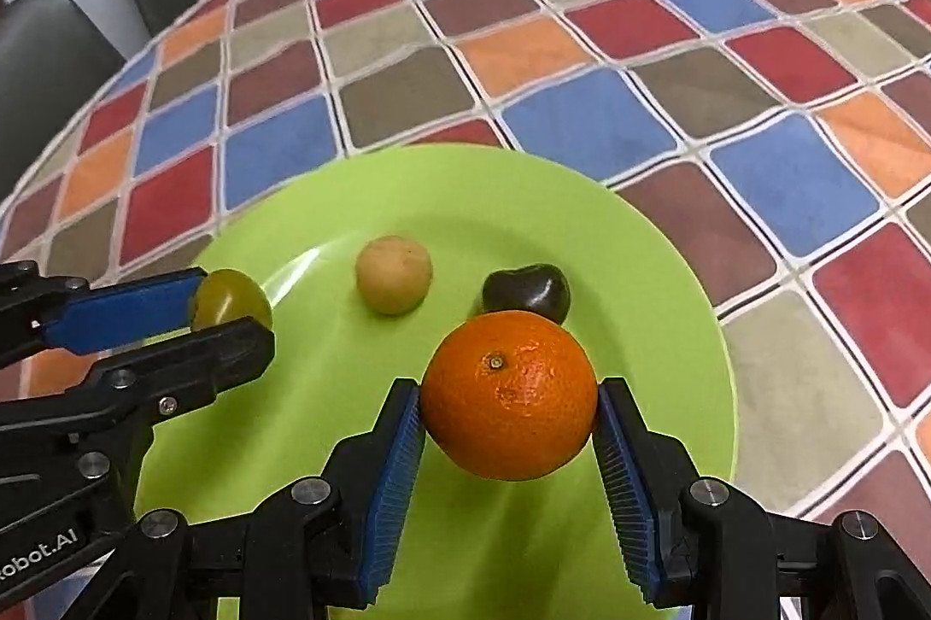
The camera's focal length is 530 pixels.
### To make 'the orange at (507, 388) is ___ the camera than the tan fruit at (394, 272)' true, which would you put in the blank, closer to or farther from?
Closer to.

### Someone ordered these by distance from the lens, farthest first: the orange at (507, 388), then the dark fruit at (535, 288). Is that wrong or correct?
Wrong.

